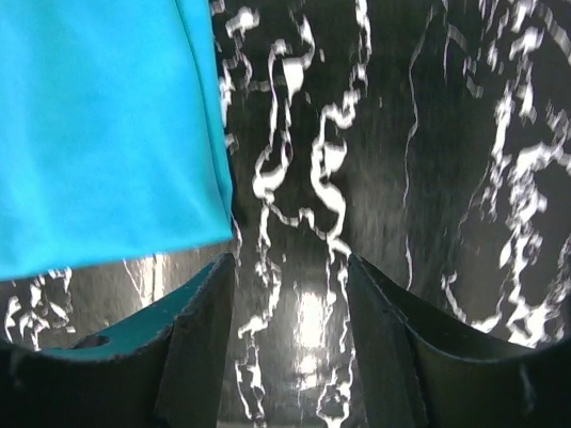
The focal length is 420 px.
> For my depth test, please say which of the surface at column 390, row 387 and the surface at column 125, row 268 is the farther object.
The surface at column 125, row 268.
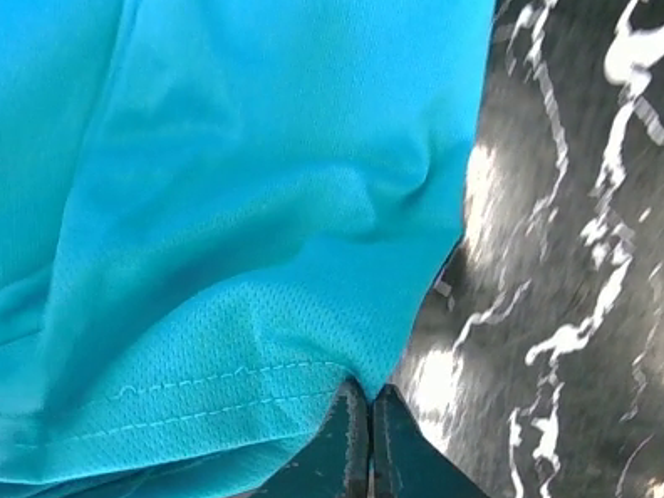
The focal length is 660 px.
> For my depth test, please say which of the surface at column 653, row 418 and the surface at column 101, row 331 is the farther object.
The surface at column 653, row 418.
